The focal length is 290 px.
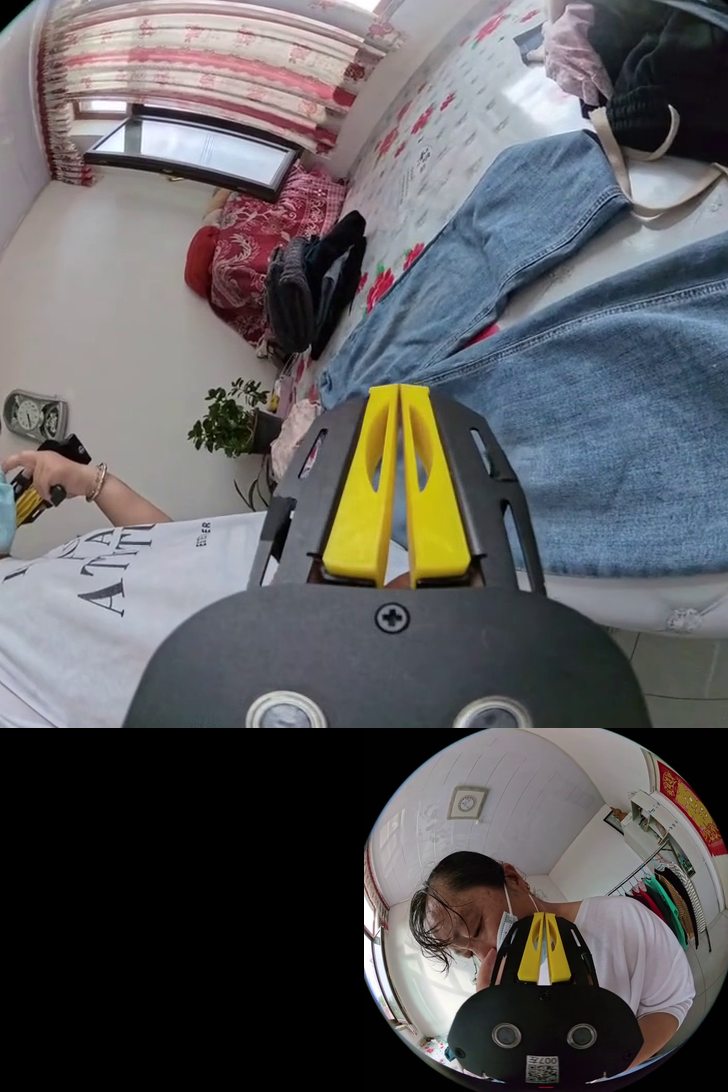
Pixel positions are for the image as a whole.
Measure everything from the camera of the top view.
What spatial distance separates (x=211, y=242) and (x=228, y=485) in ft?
5.057

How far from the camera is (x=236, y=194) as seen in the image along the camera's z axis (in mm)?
1712

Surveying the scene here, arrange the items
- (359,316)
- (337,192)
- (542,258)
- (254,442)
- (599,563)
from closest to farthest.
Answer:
(599,563) → (542,258) → (359,316) → (254,442) → (337,192)

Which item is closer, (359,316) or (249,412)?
(359,316)

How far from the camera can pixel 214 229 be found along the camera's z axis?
168.8cm

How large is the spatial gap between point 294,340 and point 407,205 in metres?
0.643

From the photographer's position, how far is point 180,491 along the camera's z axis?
1487 mm

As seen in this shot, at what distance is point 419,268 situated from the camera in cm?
62.9

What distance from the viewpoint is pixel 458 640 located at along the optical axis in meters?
0.035

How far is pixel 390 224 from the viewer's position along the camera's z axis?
92.4 centimetres

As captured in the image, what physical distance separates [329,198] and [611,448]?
209.0 centimetres

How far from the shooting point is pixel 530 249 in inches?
12.82

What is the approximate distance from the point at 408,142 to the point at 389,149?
0.886ft

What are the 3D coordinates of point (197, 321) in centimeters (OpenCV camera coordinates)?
(-118.0, -31.4, 186.9)

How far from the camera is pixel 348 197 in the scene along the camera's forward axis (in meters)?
1.748

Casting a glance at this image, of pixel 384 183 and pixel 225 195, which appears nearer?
pixel 384 183

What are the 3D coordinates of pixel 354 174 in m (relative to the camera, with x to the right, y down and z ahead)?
(-0.077, -1.317, 1.794)
